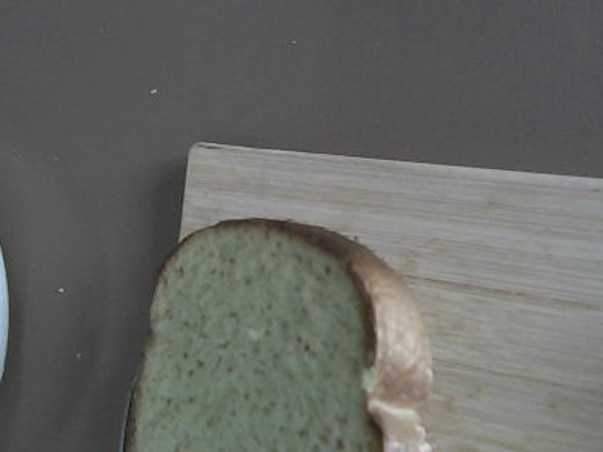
Looking at the surface at column 260, row 123 and the surface at column 186, row 431, the camera sits closer to the surface at column 186, row 431.
For the surface at column 551, row 303 versus the surface at column 114, row 194, the deeper object is the surface at column 114, row 194.
The surface at column 14, row 385 has a depth from the camera of 320 millimetres.
The depth at the surface at column 59, row 171 is 315 millimetres.
As far as I can tell, the surface at column 63, row 249 is 313 millimetres from the camera.
